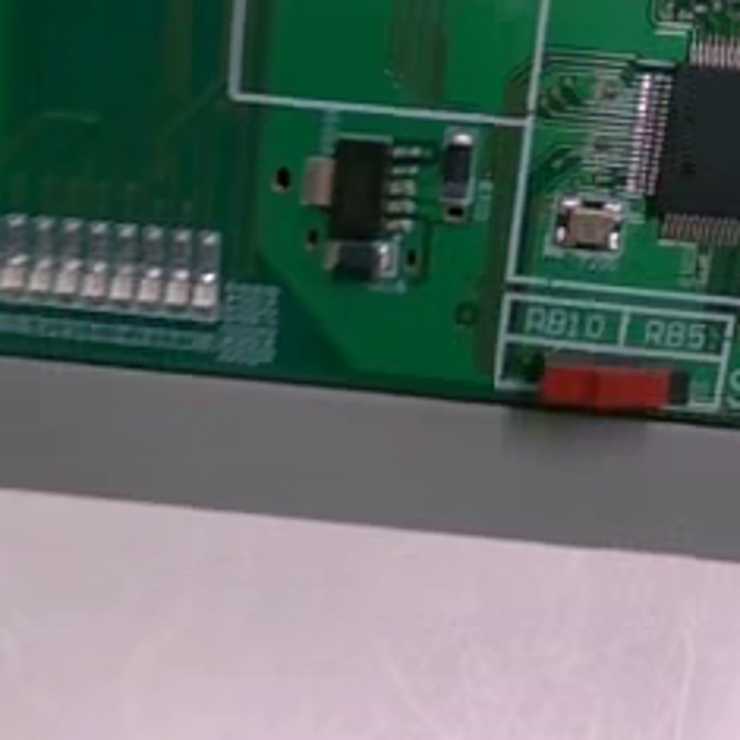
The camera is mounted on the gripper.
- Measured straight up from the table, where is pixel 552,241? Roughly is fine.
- Around 15 cm.
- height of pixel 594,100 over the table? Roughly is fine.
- Around 15 cm.
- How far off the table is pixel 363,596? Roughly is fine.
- Around 0 cm.
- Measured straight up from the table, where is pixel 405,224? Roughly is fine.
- Around 15 cm.
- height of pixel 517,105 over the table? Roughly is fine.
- Around 15 cm.
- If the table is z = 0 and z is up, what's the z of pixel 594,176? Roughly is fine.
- Around 15 cm.
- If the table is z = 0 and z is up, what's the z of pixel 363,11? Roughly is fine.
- Around 15 cm.
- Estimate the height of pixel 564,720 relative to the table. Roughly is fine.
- Around 0 cm.
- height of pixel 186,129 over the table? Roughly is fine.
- Around 15 cm.
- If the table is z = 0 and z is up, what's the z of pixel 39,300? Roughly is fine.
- Around 15 cm.
